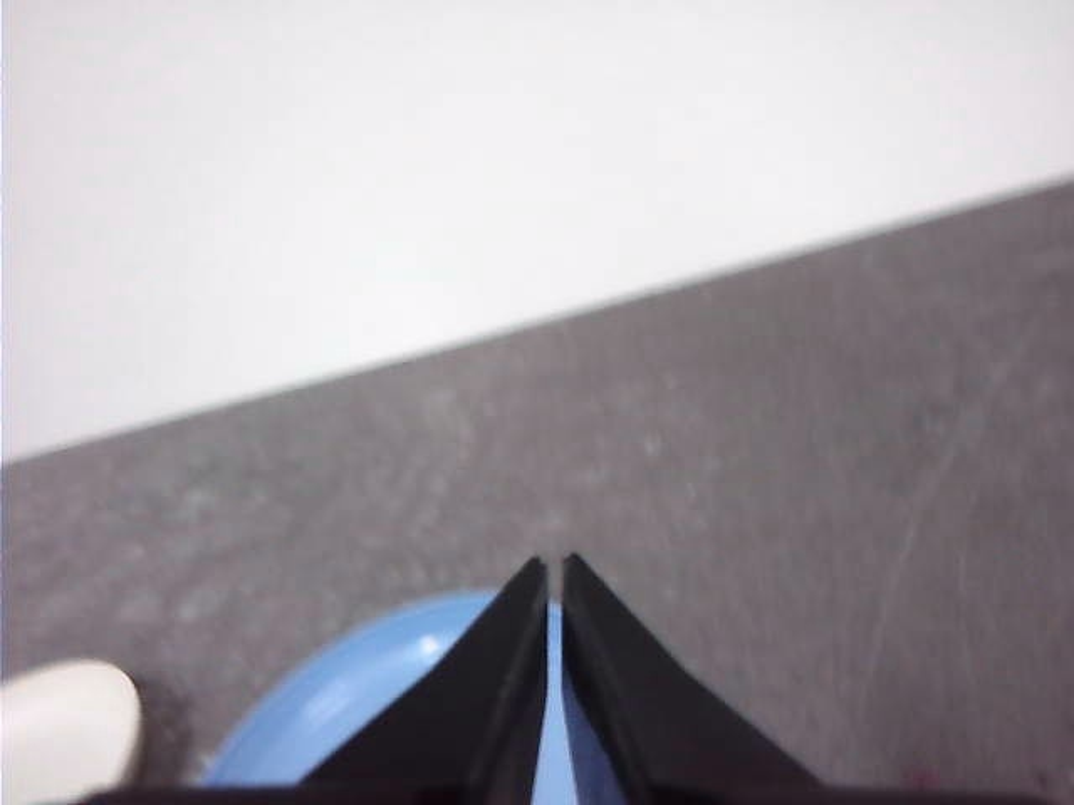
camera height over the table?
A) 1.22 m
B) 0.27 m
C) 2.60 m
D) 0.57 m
B
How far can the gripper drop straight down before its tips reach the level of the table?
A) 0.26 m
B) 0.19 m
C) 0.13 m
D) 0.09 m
B
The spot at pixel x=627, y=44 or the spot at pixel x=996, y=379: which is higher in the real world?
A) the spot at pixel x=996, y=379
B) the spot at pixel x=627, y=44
B
